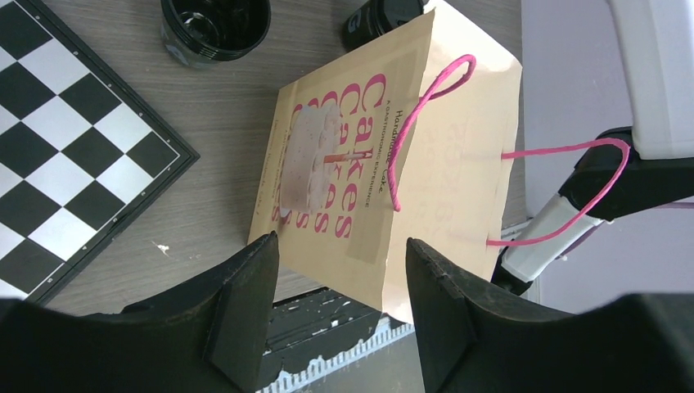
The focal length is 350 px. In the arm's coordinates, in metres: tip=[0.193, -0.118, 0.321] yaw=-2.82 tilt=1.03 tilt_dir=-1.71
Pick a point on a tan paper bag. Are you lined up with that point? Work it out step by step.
Tan paper bag: at (324, 204)
Going straight down, the gripper lands at: (181, 214)
Offset right in the image: about 0.080 m
Offset up in the image: about 0.013 m
Image right, in the arm's axes = (cos(yaw), sin(yaw)) = (cos(-2.82), sin(-2.82)) = (-0.949, -0.316)
Image up, in the arm's axes = (-sin(yaw), cos(yaw)) = (0.316, -0.949)
Move = offset right * image right + offset up * image up = 0.080 * (-0.949, -0.316) + 0.013 * (0.316, -0.949) = (-0.072, -0.038) m
Goal = tip + move = (0.193, -0.118) + (-0.072, -0.038) = (0.121, -0.156) m
Distance to move = sqrt((-0.072)^2 + (-0.038)^2) = 0.081 m
Lined up (within 0.02 m)? 0.081 >= 0.02, so no
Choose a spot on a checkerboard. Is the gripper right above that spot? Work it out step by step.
Checkerboard: at (95, 155)
Going straight down, the gripper lands at: (181, 214)
Offset right in the image: about -0.082 m
Offset up in the image: about 0.059 m
Image right, in the arm's axes = (cos(yaw), sin(yaw)) = (cos(-2.82), sin(-2.82)) = (-0.949, -0.316)
Image up, in the arm's axes = (-sin(yaw), cos(yaw)) = (0.316, -0.949)
Move = offset right * image right + offset up * image up = -0.082 * (-0.949, -0.316) + 0.059 * (0.316, -0.949) = (0.096, -0.030) m
Goal = tip + move = (0.193, -0.118) + (0.096, -0.030) = (0.289, -0.148) m
Distance to move = sqrt(0.096^2 + (-0.030)^2) = 0.101 m
Lined up (within 0.02 m)? 0.101 >= 0.02, so no
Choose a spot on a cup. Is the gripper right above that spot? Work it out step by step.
Cup: at (213, 29)
Going straight down, the gripper lands at: (181, 214)
Offset right in the image: about 0.024 m
Offset up in the image: about 0.204 m
Image right, in the arm's axes = (cos(yaw), sin(yaw)) = (cos(-2.82), sin(-2.82)) = (-0.949, -0.316)
Image up, in the arm's axes = (-sin(yaw), cos(yaw)) = (0.316, -0.949)
Move = offset right * image right + offset up * image up = 0.024 * (-0.949, -0.316) + 0.204 * (0.316, -0.949) = (0.042, -0.201) m
Goal = tip + move = (0.193, -0.118) + (0.042, -0.201) = (0.235, -0.319) m
Distance to move = sqrt(0.042^2 + (-0.201)^2) = 0.205 m
Lined up (within 0.02 m)? 0.205 >= 0.02, so no
